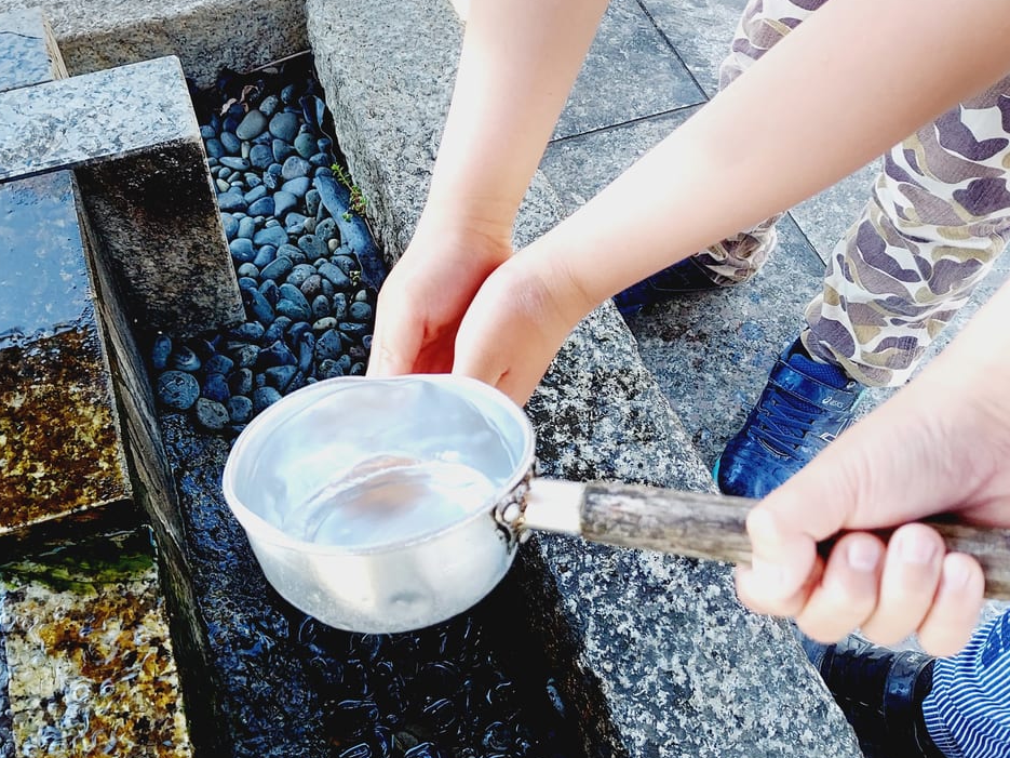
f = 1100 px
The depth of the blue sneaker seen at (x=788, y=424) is 86.3 cm.
